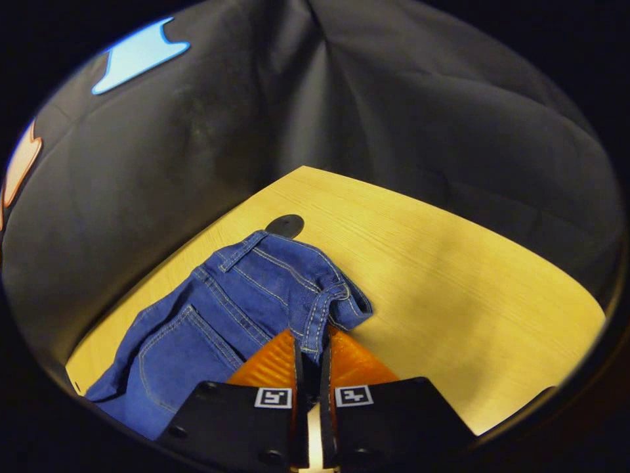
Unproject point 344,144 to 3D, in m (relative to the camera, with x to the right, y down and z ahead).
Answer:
(0.082, -0.289, 0.530)

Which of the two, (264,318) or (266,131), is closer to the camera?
(264,318)

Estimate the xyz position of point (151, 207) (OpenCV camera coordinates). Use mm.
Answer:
(-273, -58, 271)

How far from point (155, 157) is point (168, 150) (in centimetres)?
2.6

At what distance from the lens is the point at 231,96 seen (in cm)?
28.2

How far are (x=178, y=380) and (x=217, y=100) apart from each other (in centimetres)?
45.7

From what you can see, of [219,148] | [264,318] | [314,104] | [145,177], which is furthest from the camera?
[314,104]

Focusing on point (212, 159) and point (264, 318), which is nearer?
point (264, 318)

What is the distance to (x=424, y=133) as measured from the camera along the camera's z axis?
40.0 cm

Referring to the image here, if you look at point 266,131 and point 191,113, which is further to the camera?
point 266,131

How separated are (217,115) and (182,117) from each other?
0.066 meters

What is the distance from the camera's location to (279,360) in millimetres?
91

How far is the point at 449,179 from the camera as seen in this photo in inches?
17.00

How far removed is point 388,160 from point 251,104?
1.218 ft

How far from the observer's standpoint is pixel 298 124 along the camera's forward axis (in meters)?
0.434

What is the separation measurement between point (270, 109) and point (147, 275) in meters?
0.452

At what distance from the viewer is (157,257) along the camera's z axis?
0.308 m

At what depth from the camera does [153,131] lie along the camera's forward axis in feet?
0.704

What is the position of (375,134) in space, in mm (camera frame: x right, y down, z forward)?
(157, -304, 475)

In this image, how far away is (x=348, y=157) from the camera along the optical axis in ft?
1.795

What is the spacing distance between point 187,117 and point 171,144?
0.058 meters

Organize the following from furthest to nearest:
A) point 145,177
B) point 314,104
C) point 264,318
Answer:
point 314,104 > point 145,177 > point 264,318

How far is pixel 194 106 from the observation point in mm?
244
